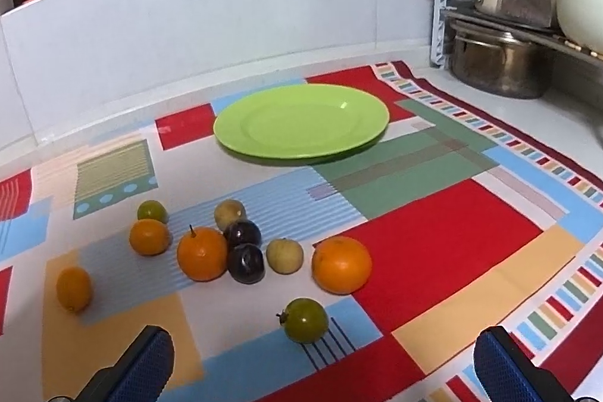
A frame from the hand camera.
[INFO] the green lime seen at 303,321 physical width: 2.6 cm
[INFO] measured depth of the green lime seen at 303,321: 20.7 cm
